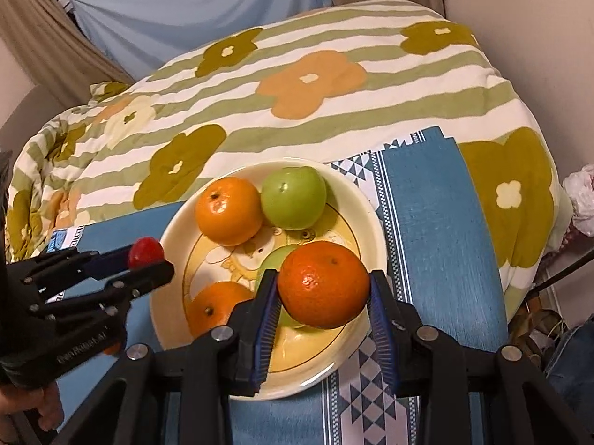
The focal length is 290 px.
Operator: Given a maximum jaw aperture of 5 in, is the green apple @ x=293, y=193 narrow enough to be grasped between the jaws? Format: JSON
Robot: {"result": true}
Operator: Please state how far the bowl @ x=306, y=354 has to travel left/right, up/down and forward/back, in directions relative to the camera, to get to the green apple @ x=293, y=193. Measure in inches. Count right and down and forward as positive. Format: JSON
Robot: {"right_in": -0.4, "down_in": -4.5, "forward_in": 1.0}
